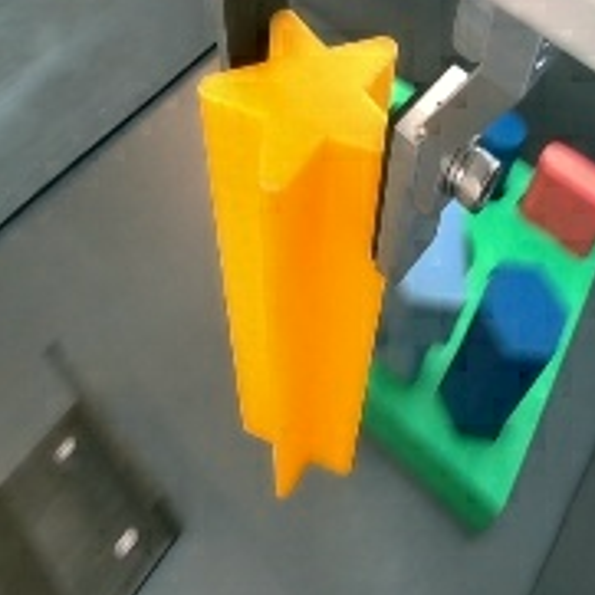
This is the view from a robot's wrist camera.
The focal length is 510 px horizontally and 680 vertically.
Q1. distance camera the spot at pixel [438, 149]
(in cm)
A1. 10.7 cm

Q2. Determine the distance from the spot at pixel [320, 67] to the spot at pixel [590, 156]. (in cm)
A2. 42.8 cm

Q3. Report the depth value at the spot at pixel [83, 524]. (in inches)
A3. 15.0 in

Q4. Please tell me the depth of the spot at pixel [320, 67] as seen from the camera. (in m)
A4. 0.144 m

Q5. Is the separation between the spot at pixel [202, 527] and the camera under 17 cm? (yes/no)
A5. no

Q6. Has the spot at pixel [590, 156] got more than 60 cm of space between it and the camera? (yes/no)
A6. no

